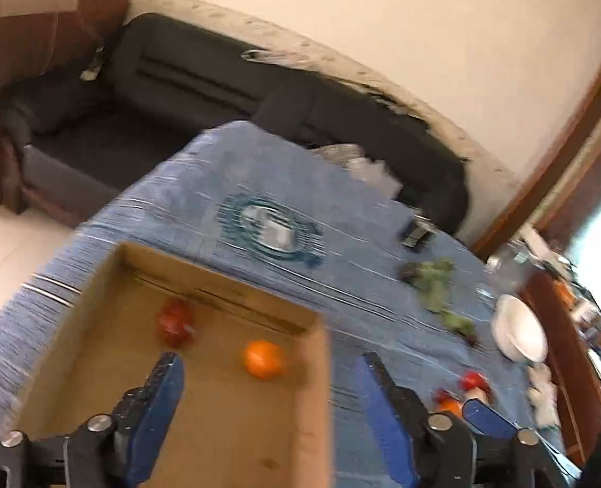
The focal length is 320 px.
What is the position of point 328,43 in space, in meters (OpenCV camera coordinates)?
(0.151, -0.953, 1.326)

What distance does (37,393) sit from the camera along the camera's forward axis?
0.135m

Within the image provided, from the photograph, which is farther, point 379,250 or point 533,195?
point 533,195

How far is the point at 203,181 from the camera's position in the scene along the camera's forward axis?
43.5 cm

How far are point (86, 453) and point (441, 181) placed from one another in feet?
5.047

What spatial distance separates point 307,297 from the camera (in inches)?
14.74

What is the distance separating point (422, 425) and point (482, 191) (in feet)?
6.105

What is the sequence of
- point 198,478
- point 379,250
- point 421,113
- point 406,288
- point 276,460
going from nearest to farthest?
point 198,478, point 276,460, point 406,288, point 379,250, point 421,113

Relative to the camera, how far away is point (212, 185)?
1.441ft

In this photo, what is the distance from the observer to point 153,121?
123.4 centimetres

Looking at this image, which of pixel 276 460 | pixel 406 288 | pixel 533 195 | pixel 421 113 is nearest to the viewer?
pixel 276 460

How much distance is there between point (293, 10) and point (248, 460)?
165.2cm

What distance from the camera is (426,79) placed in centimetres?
135.2

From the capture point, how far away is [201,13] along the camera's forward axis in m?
1.266

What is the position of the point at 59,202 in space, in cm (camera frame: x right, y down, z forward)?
(-86.0, -17.1, 92.9)

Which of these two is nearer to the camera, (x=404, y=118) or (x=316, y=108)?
(x=316, y=108)

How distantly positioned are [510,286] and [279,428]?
623 millimetres

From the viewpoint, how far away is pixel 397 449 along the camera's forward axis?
0.067 metres

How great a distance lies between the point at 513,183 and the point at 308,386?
1830mm

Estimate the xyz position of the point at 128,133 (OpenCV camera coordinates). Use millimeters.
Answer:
(-672, -458, 1113)

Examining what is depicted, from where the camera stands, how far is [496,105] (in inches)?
53.06

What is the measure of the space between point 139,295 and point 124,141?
1.058 metres

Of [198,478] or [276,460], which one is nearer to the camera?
[198,478]
